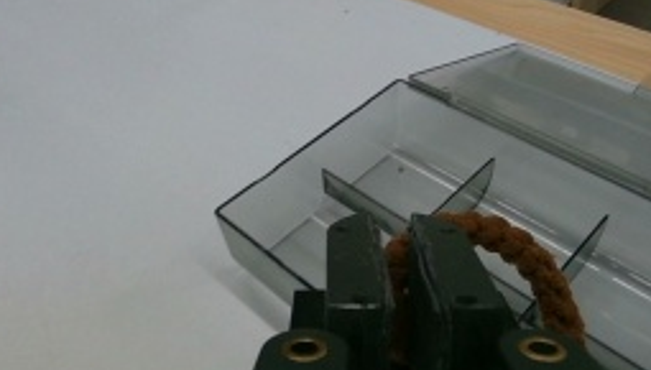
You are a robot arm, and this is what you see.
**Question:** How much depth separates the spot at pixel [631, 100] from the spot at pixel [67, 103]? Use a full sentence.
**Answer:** The range offset of the spot at pixel [67, 103] beyond the spot at pixel [631, 100] is 2.4 in.

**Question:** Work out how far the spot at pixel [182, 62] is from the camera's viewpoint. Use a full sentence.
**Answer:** From the viewpoint of this photo, the spot at pixel [182, 62] is 16.0 in away.

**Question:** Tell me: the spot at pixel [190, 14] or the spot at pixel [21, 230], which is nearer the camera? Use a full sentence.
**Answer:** Of the spot at pixel [21, 230] and the spot at pixel [190, 14], the one nearer the lens is the spot at pixel [21, 230].

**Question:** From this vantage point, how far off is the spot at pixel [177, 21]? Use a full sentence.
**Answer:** The depth at the spot at pixel [177, 21] is 17.6 in.

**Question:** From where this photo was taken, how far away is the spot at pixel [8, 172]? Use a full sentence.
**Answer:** Judging by eye, the spot at pixel [8, 172] is 13.3 in from the camera.

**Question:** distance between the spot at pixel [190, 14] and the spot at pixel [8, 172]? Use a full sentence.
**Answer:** The estimated distance from the spot at pixel [8, 172] to the spot at pixel [190, 14] is 7.6 in.

